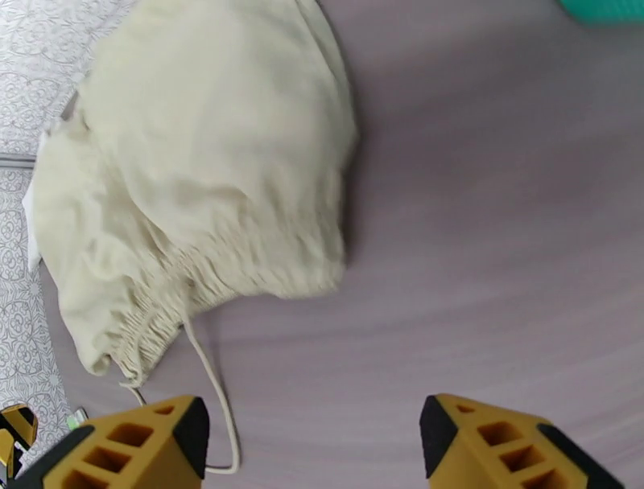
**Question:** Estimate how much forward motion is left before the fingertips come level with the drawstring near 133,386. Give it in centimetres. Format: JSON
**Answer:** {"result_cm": 16.4}

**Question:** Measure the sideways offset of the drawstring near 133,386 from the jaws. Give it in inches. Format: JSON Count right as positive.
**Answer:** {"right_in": -9.0}

